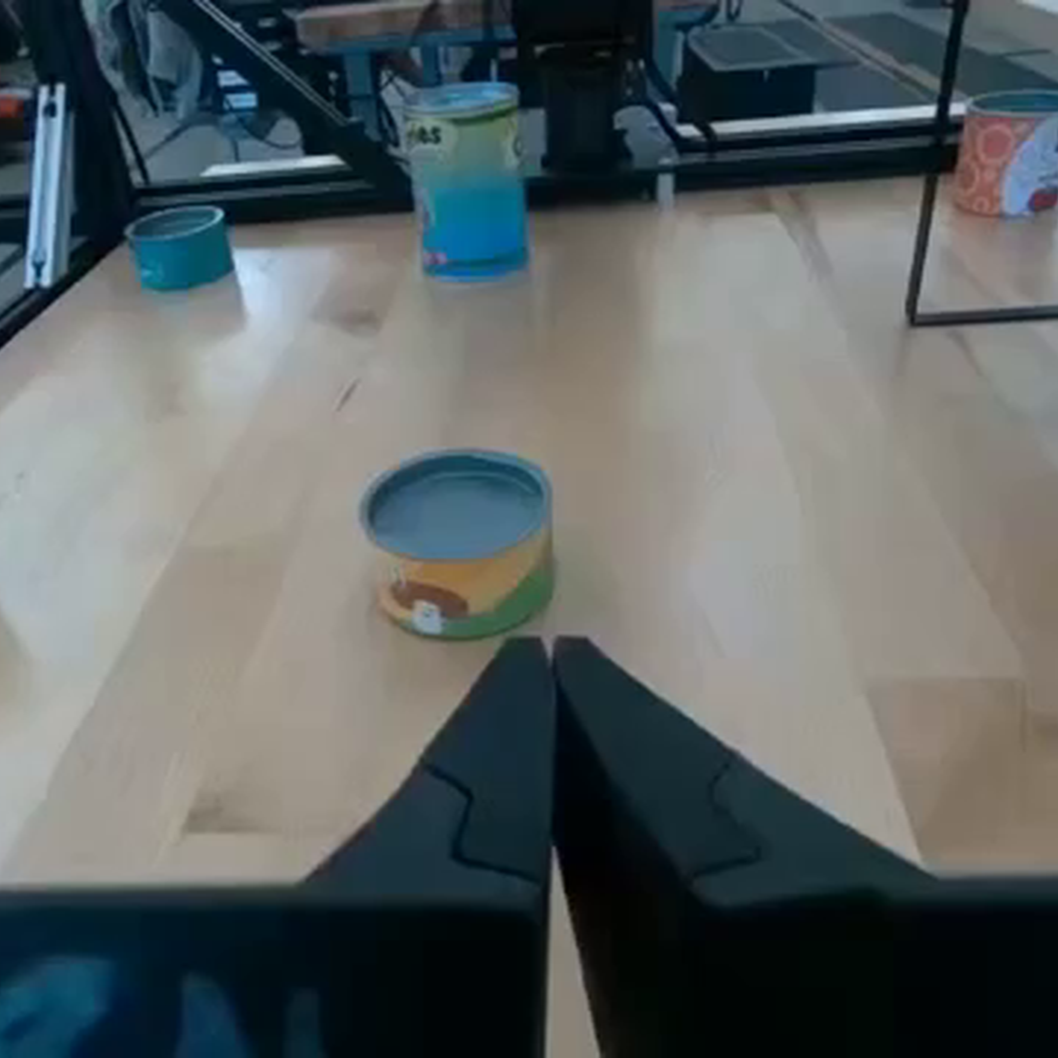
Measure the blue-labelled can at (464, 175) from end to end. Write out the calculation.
Actual size ≈ 10.6 cm
Endpoints: (459, 86), (470, 277)
Size in the image = √((470 - 459)² + (277 - 86)²) = 191 px
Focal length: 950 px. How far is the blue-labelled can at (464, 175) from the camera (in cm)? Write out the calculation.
Depth = focal length × actual size / size in the image = 950 × 10.6 / 191 = 52.7 cm
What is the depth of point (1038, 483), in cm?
34.7
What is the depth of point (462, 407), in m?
0.441
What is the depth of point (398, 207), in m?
0.708
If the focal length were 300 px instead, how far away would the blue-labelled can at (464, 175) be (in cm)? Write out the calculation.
Depth = focal length × actual size / size in the image = 300 × 10.6 / 191 = 16.6 cm
